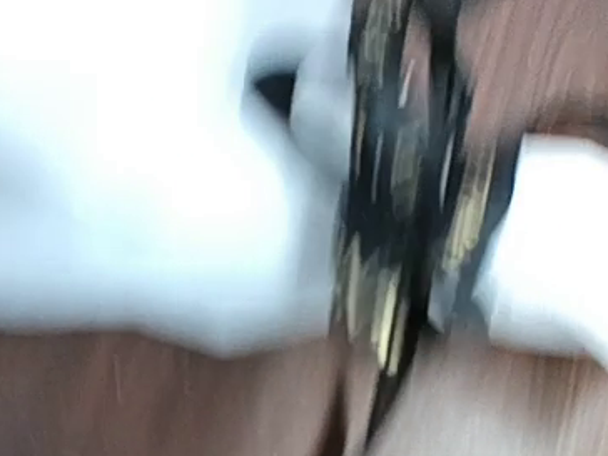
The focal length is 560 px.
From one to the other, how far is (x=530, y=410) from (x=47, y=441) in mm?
213

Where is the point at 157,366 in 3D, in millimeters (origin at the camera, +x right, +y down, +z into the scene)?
(-62, 57, 225)

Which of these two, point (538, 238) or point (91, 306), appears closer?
point (538, 238)

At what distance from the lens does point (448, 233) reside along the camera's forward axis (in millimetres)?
181

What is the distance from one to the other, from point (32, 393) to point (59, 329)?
3.1 cm

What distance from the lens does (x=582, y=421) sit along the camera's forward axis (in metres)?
0.228

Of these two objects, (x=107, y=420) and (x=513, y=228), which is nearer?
(x=513, y=228)

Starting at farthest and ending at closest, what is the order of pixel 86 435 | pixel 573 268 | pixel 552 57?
pixel 552 57, pixel 86 435, pixel 573 268

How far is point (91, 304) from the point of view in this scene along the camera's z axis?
23.3 centimetres

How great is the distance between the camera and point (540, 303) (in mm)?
182

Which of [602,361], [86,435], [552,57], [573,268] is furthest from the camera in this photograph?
[552,57]

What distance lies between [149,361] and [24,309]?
0.211 feet

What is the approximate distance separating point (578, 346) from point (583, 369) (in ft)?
0.038

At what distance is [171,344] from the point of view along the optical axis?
229 millimetres

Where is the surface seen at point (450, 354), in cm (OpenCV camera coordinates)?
(6.4, 5.5, 23.6)

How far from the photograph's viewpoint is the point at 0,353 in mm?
222

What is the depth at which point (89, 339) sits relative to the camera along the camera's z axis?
0.227m

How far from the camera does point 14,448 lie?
20.6 centimetres

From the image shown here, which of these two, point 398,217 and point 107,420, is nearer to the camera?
point 398,217

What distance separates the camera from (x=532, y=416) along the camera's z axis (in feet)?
0.748

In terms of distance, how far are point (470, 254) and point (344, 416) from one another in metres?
0.090

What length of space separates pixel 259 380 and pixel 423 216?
0.324 ft

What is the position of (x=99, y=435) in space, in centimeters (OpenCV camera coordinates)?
(-8.6, 8.5, 21.2)
